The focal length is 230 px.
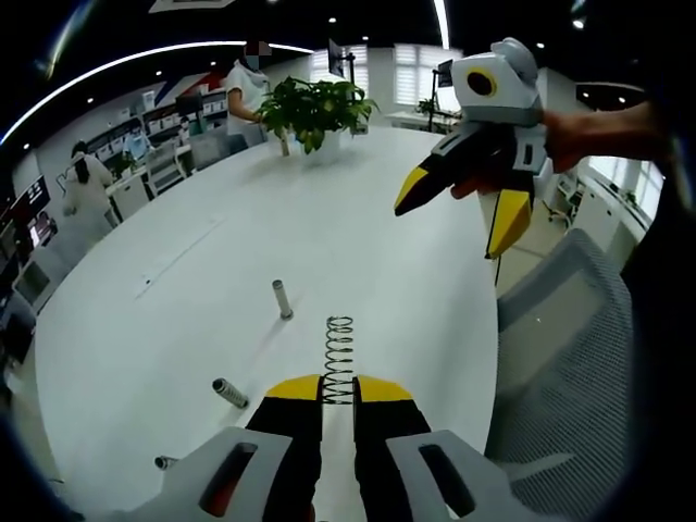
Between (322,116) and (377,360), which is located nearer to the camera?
(377,360)

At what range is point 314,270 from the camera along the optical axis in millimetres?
345

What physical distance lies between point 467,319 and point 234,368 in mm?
295

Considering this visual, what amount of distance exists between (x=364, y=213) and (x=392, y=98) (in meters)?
5.426

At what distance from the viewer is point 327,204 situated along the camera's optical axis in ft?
1.639

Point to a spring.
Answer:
(338,355)

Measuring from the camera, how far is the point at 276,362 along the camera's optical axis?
23.6cm

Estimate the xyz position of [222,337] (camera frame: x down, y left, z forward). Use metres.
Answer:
(0.085, 0.154, 0.258)

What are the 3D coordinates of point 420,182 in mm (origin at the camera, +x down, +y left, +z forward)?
(-75, -66, 176)

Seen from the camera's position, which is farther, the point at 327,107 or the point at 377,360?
the point at 327,107

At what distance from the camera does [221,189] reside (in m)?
0.649

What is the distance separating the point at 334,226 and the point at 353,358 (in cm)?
26.6

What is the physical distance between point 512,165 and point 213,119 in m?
6.234

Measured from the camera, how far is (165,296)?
31.1 centimetres

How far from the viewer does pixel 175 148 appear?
1.962 m

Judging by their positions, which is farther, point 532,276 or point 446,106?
point 446,106

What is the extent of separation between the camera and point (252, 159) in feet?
2.985

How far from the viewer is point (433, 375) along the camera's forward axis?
216 mm
